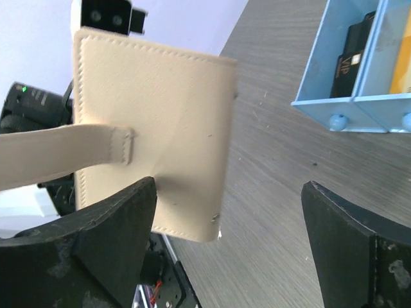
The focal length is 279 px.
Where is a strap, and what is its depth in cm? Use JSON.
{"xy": [31, 157], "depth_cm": 11.7}
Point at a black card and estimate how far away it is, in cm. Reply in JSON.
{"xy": [352, 61], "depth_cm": 32.3}
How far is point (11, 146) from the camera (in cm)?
11.0
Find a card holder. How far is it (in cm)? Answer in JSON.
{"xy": [158, 122], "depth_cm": 14.8}
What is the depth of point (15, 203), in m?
0.308
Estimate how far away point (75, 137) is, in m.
0.132
